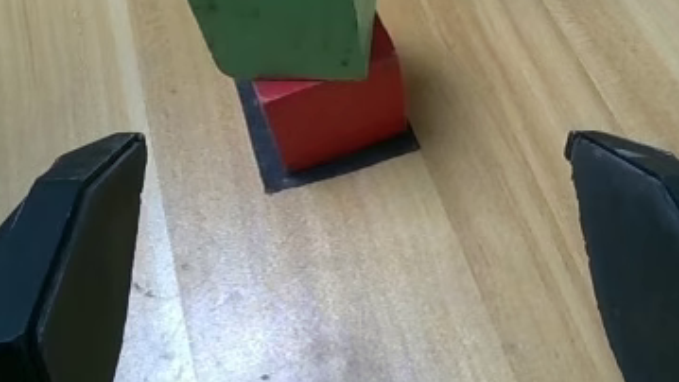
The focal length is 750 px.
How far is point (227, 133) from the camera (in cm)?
23.9
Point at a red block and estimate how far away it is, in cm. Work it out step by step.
Position in the image: (320, 120)
Edge pixels: (269, 123), (399, 71)
Size in the image = sqrt((399 - 269)^2 + (123 - 71)^2) = 140 px
Physical size: about 3.9 cm
Depth = focal length * physical size / size in the image = 750 * 3.9 / 140 = 20.9 cm
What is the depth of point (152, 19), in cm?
27.1
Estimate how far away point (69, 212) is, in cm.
9.8
